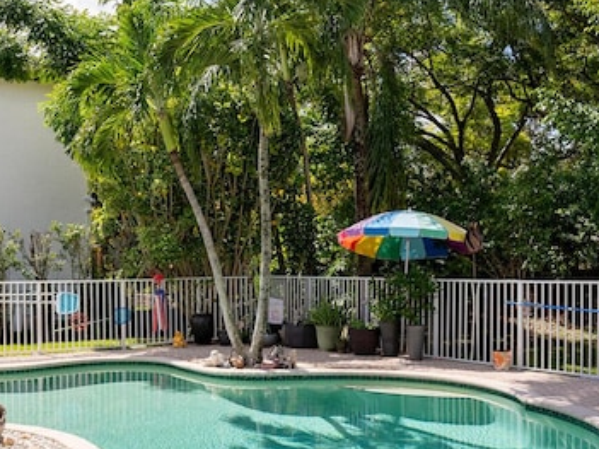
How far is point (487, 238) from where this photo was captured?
15.3 metres

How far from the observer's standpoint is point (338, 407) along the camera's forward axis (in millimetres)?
9696

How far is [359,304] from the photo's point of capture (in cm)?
1393

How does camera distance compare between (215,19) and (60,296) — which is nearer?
(215,19)

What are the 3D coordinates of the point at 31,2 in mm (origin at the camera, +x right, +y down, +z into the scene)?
(-5566, -4604, 14833)

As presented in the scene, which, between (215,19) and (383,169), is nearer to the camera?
(215,19)

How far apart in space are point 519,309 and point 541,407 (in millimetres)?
3014

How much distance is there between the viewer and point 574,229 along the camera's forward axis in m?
14.8

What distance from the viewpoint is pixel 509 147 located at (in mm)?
20193

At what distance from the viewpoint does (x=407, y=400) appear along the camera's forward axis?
10.1 meters

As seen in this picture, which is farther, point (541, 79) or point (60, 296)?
point (541, 79)

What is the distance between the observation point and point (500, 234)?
49.2 feet

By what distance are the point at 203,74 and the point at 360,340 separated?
18.0 feet

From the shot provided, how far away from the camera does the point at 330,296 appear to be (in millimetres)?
14480

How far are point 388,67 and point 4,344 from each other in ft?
30.8

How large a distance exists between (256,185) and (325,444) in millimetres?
9011

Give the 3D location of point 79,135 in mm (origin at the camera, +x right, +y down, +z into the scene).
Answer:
(-4060, -1636, 13128)

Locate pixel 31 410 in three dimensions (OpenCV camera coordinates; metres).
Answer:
(-3.50, 2.43, 9.11)

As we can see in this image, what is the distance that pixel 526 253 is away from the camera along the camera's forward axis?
1452cm

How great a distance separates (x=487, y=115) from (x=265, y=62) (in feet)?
39.8

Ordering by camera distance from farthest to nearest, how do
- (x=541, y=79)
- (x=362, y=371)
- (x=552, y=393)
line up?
1. (x=541, y=79)
2. (x=362, y=371)
3. (x=552, y=393)

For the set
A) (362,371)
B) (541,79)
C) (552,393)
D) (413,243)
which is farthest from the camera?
(541,79)

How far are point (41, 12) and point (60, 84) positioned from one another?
5.40 feet
